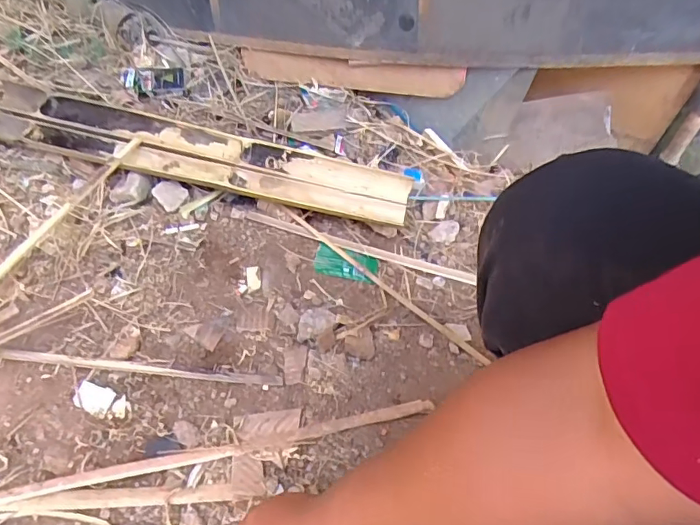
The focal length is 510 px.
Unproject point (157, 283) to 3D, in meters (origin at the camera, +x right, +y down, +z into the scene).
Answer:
(-0.289, 0.032, 0.772)

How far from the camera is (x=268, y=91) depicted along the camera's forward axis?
98.7 cm

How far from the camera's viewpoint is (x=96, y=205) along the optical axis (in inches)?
34.07

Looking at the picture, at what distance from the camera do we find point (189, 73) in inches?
41.36

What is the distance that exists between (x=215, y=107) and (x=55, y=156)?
290 mm

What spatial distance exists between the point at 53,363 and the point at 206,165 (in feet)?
1.265

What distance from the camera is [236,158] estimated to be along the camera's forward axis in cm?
86.1

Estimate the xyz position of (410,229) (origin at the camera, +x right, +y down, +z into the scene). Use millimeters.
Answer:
(103, -57, 876)

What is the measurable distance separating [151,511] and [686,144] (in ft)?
3.436

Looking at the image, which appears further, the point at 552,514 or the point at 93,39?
the point at 93,39

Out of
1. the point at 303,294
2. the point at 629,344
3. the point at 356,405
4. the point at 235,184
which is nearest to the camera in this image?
the point at 629,344

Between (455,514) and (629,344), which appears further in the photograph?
(455,514)

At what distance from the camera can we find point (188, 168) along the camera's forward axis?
2.829 feet

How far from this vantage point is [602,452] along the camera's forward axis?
0.830 feet

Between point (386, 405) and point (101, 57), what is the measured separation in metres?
0.906

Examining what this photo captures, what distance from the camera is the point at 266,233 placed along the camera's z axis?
2.732ft

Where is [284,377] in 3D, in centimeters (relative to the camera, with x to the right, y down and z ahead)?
(-8.7, 15.3, 68.5)

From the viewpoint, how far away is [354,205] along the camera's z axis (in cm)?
83.7

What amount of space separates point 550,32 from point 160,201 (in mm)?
700

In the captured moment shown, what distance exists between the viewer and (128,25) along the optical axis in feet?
3.474

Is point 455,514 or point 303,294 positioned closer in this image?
point 455,514

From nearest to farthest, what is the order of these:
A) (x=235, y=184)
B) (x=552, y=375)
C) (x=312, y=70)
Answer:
(x=552, y=375) → (x=235, y=184) → (x=312, y=70)

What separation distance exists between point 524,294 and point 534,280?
0.42 inches
